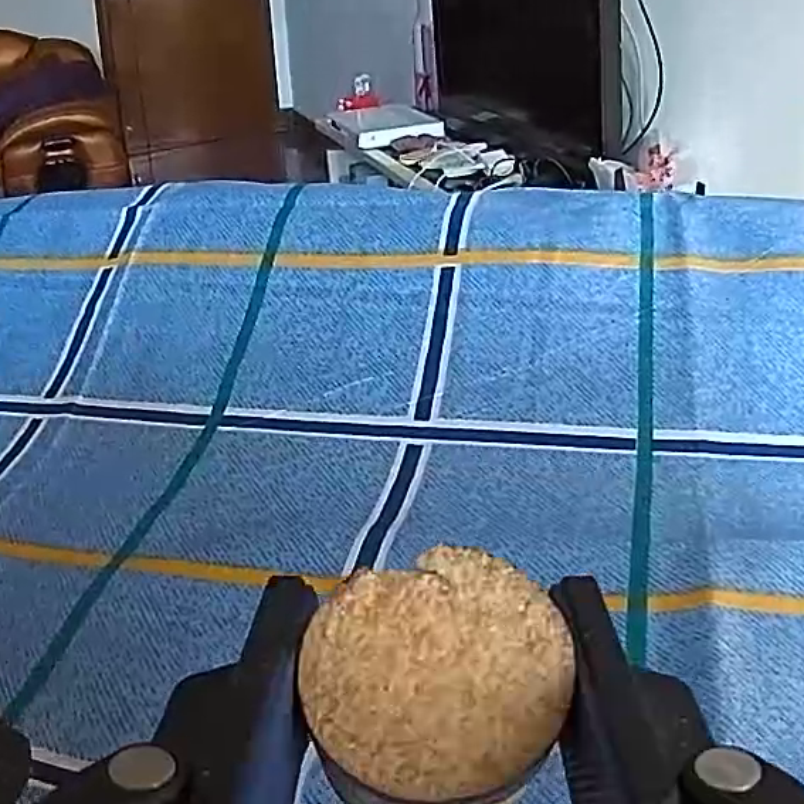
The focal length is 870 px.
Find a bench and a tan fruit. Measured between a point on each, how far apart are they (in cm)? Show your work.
Bench: pixel (699, 366), depth ≈ 30.9 cm
Tan fruit: pixel (433, 685), depth ≈ 9.5 cm
Difference in the image plane ≈ 10.7 cm
Depth difference = 30.9 − 9.5 = 21.4 cm
Total distance = √(difference in the image plane² + depth difference²) = √(10.7² + 21.4²) = 23.9 cm
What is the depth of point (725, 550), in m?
0.24
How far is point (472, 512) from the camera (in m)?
0.27
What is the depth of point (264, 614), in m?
0.11
